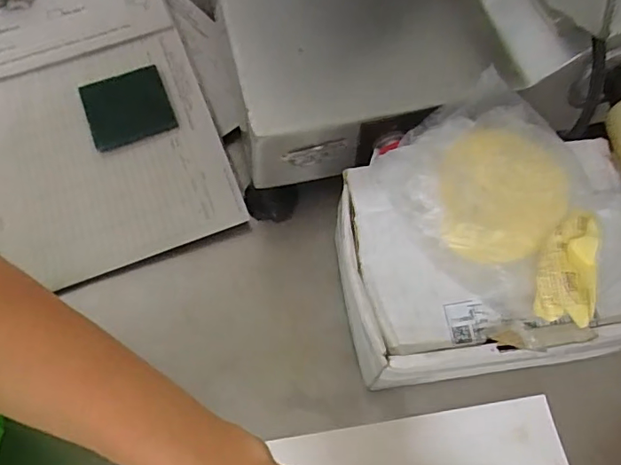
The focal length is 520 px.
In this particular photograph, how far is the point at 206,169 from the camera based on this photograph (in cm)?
45.4

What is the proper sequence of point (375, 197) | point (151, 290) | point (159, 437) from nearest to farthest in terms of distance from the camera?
point (159, 437) → point (375, 197) → point (151, 290)

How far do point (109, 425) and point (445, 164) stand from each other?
9.48 inches

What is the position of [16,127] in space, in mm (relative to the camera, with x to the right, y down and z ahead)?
(-276, -99, 488)

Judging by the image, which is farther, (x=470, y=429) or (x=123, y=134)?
(x=123, y=134)

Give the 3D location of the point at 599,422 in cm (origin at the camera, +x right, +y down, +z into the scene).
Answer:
(21.4, 14.1, 38.6)

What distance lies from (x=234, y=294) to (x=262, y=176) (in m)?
0.101

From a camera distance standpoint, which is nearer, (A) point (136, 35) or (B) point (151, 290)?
(B) point (151, 290)

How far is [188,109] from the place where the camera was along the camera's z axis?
0.483m

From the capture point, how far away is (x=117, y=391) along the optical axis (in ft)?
0.829

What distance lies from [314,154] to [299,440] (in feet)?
0.681

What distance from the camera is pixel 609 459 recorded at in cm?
37.6

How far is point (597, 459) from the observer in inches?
14.79

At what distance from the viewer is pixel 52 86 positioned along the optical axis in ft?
1.641

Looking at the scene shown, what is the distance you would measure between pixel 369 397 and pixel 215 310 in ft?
0.458

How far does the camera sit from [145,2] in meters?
0.550

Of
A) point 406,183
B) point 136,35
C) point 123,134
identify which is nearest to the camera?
point 406,183

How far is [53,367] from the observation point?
0.240m

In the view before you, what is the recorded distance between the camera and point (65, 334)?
0.820 ft

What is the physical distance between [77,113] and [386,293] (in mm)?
334

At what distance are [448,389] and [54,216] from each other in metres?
0.352

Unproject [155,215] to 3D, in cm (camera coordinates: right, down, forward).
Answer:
(-13.1, -1.5, 44.0)

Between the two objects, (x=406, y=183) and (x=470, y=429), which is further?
(x=470, y=429)
